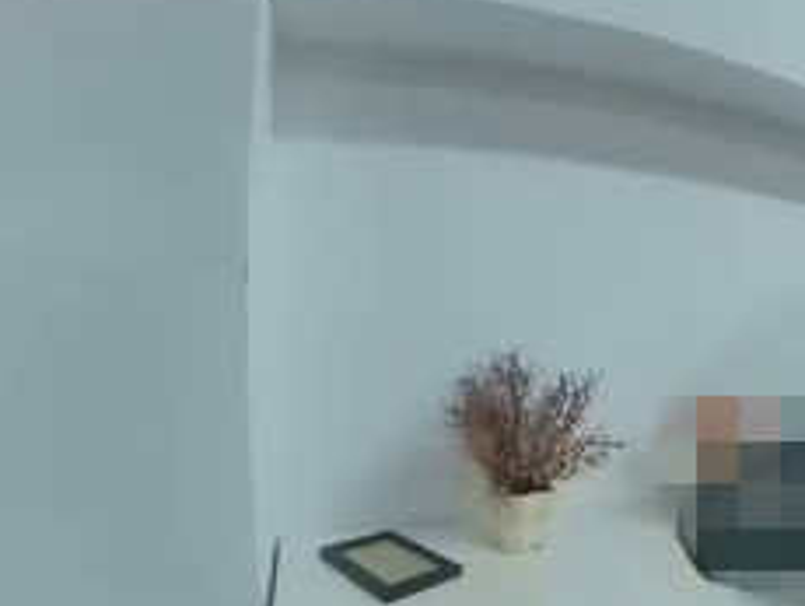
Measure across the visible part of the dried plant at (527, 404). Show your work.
Actual size ~ 19.6 cm
Edges: (501, 355), (567, 478)
Size in the image = sqrt((567 - 501)**2 + (478 - 355)**2) = 140 px
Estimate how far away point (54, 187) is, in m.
0.435
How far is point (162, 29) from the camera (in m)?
0.449
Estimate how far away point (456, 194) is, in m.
0.721
